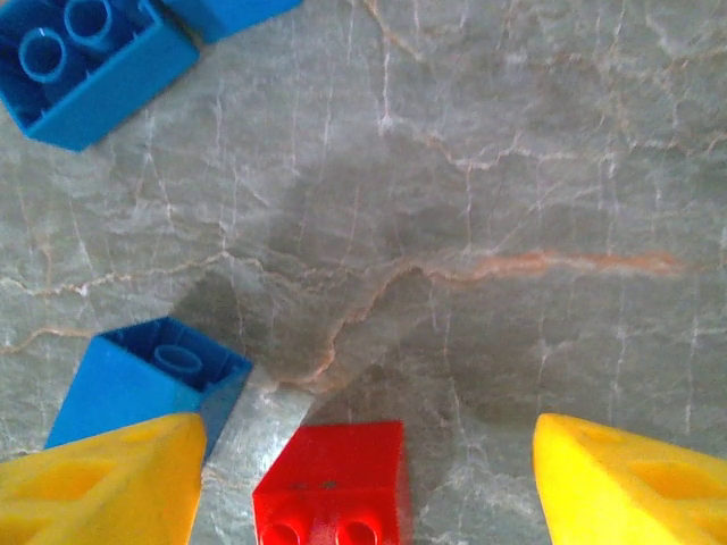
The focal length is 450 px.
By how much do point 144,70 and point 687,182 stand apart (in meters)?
0.149

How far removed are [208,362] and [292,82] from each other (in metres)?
0.085

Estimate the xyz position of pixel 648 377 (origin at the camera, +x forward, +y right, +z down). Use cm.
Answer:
(12.1, 7.7, 3.0)

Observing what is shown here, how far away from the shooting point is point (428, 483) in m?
0.129

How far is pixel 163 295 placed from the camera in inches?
5.40

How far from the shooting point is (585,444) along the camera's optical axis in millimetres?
76

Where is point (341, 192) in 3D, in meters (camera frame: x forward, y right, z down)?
(0.129, -0.008, -0.022)

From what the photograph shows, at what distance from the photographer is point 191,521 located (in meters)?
0.088

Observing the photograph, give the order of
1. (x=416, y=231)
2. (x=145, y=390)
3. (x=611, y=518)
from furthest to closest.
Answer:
1. (x=416, y=231)
2. (x=145, y=390)
3. (x=611, y=518)

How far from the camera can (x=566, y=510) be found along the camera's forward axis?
0.080 m

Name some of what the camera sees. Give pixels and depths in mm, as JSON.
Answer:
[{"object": "red lego", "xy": [332, 483], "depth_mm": 98}, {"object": "blue lego", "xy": [149, 380], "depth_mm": 106}]

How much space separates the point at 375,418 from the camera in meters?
0.130

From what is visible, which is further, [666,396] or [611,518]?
[666,396]

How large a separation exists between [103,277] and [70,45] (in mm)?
66

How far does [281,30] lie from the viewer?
0.426 feet

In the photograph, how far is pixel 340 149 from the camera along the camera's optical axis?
0.423ft

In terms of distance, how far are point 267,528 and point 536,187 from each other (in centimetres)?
10.6

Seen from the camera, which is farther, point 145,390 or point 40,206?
point 40,206
